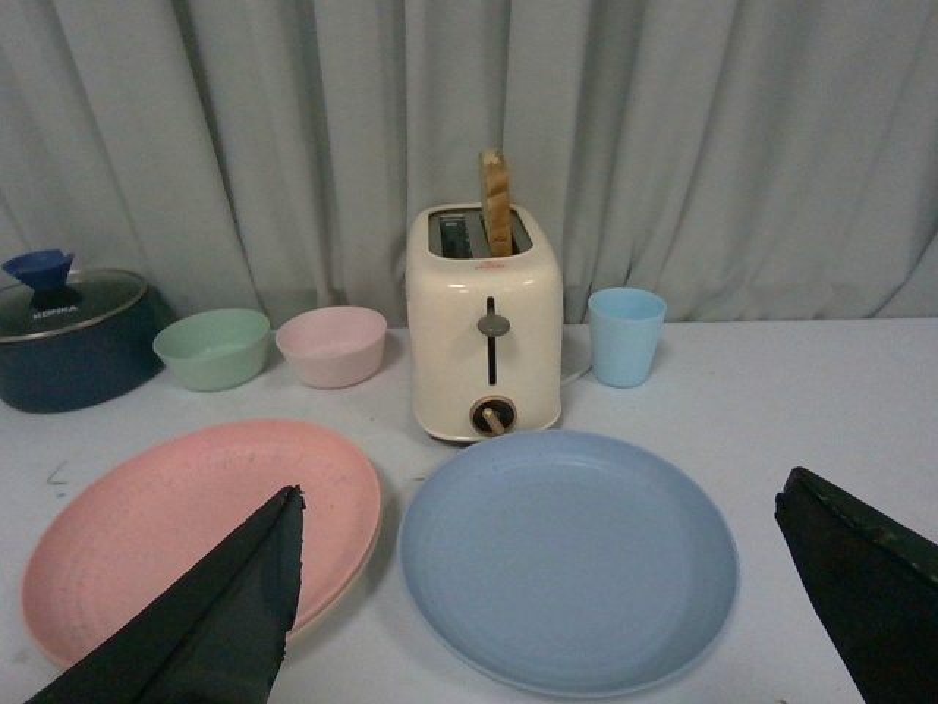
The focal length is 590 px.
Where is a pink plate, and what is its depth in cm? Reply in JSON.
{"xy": [132, 534], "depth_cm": 43.0}
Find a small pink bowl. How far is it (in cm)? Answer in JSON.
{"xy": [330, 363], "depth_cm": 59.7}
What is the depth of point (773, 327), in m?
0.705
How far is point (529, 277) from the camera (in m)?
0.458
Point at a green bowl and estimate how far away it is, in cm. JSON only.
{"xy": [191, 345], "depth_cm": 66.0}
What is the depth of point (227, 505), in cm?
45.9
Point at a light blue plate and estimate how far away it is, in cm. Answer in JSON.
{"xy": [567, 561], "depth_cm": 40.7}
